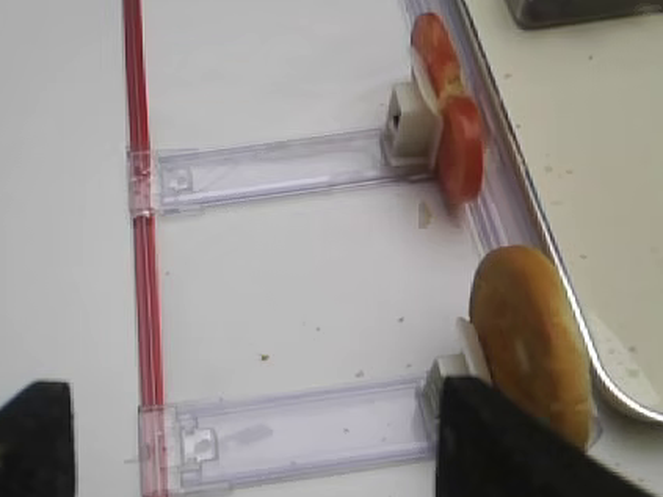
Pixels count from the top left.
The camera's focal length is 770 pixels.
Estimate the actual length of the tomato slice at pixel (463, 141). Reply in plain English.

At its longest, the tomato slice at pixel (463, 141) measures roughly 48 mm.

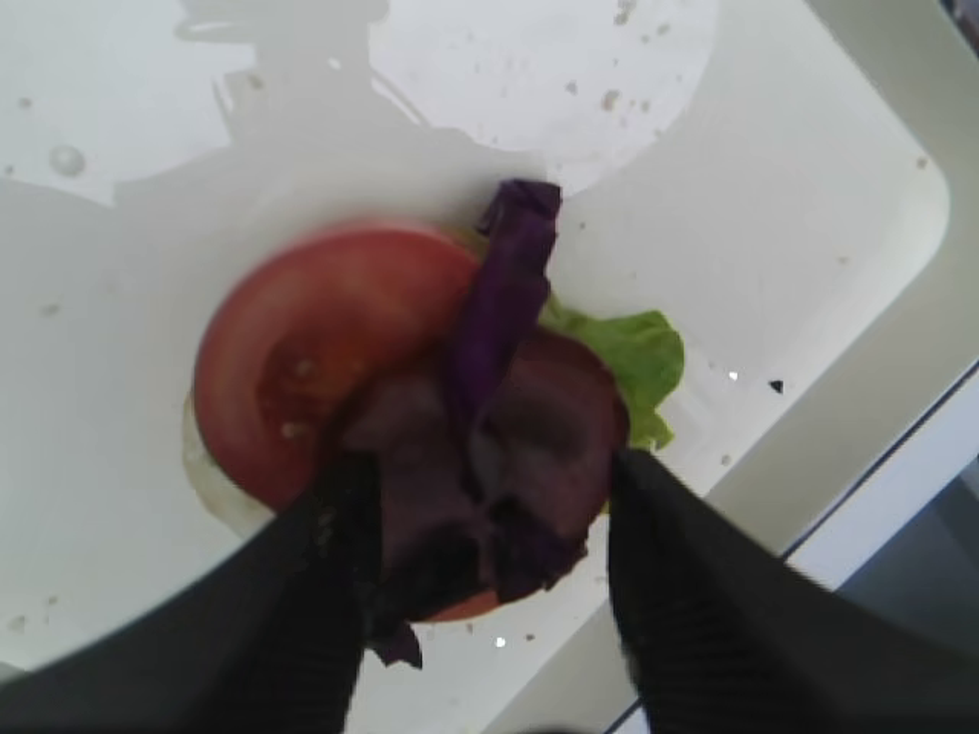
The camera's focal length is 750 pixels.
Estimate the actual length of the round red tomato slice at pixel (355, 302). Reply in plain English.

At its longest, the round red tomato slice at pixel (355, 302) measures roughly 57 mm.

